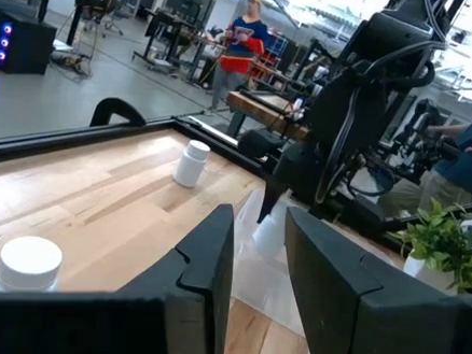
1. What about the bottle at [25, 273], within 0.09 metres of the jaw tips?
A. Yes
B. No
B.
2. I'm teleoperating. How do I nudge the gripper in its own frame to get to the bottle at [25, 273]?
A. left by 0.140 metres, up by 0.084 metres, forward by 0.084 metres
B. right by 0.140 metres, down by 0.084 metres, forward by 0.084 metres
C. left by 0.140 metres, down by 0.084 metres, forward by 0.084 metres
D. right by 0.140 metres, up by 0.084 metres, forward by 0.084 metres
C.
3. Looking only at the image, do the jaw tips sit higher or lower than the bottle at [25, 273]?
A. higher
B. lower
A.
